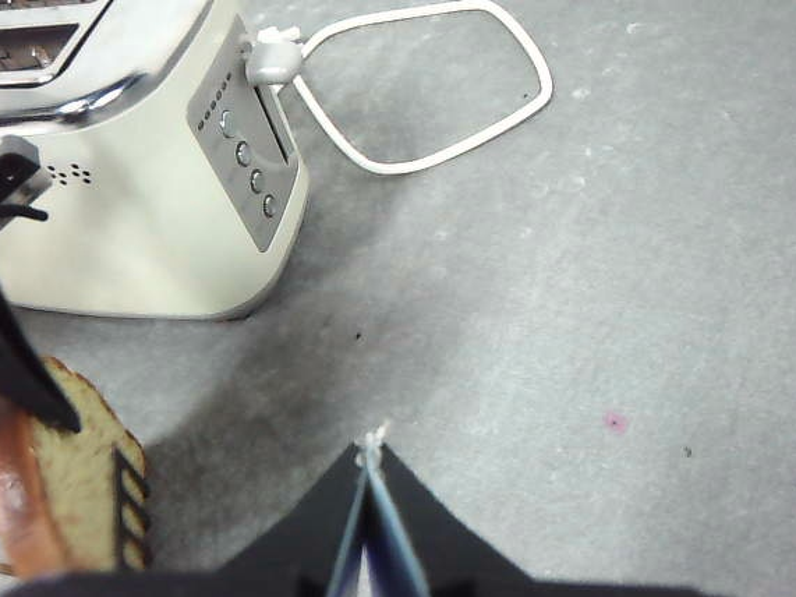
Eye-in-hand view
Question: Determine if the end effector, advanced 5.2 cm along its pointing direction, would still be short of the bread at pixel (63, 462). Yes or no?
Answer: Yes

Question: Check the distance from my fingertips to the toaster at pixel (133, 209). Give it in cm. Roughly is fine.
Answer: 25

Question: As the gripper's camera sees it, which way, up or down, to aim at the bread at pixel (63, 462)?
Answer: down

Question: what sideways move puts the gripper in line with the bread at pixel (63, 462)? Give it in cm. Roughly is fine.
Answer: 14 left

